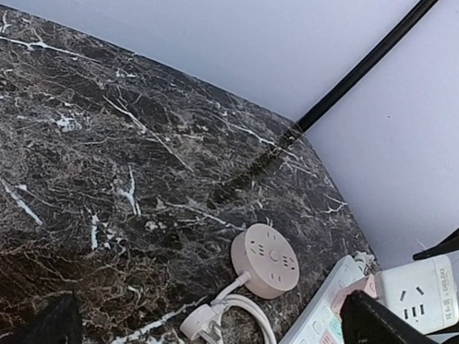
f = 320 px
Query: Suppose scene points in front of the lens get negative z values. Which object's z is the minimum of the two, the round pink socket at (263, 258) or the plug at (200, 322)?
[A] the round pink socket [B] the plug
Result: A
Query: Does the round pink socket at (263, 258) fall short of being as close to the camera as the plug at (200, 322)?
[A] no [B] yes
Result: B
